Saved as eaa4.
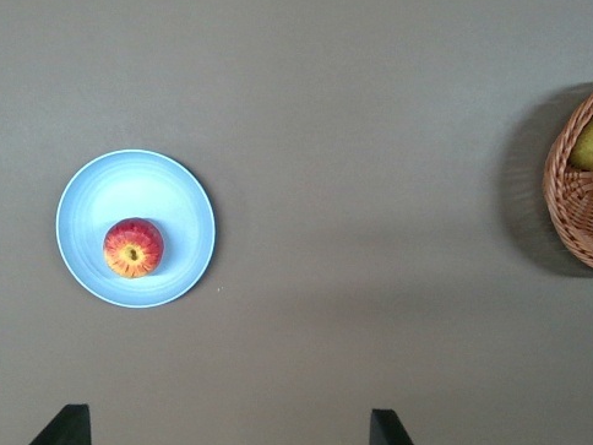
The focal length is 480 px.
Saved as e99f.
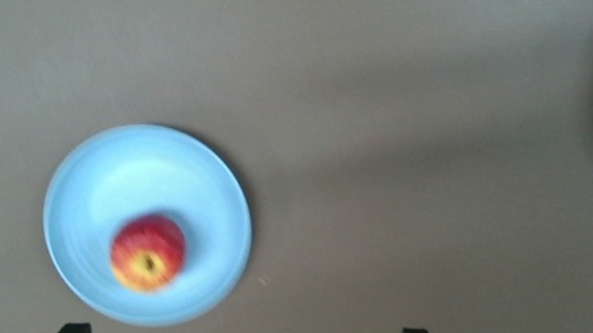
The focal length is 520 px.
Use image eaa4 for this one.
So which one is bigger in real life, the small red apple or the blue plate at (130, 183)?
the blue plate
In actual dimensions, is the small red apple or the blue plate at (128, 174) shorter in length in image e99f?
the small red apple
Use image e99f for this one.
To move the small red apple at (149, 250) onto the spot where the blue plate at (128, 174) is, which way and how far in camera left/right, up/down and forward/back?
left by 3.2 cm / up by 6.7 cm / forward by 4.7 cm
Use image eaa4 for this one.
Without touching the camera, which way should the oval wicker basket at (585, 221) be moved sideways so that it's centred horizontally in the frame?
left
